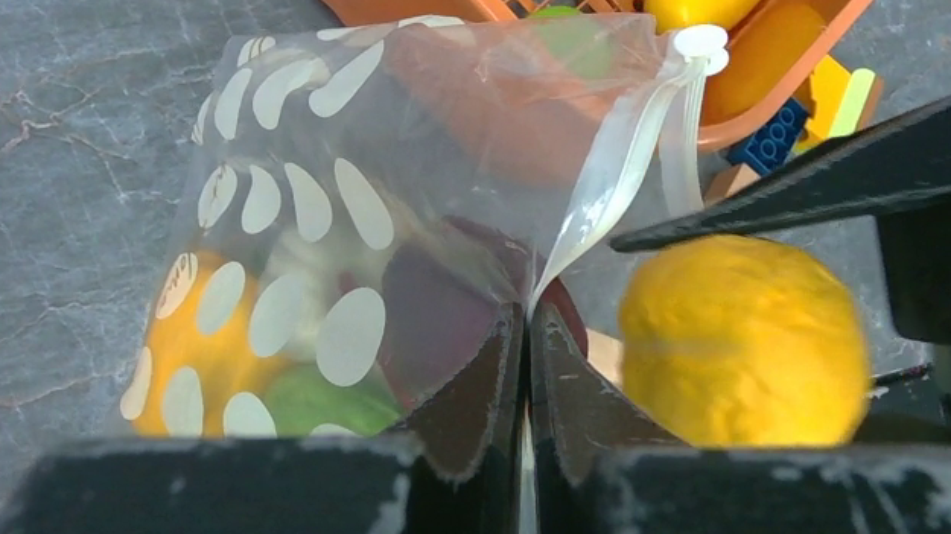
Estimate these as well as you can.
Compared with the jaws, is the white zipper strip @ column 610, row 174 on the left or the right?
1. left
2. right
2
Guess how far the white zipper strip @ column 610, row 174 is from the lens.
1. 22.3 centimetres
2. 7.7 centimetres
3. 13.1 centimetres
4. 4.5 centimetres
3
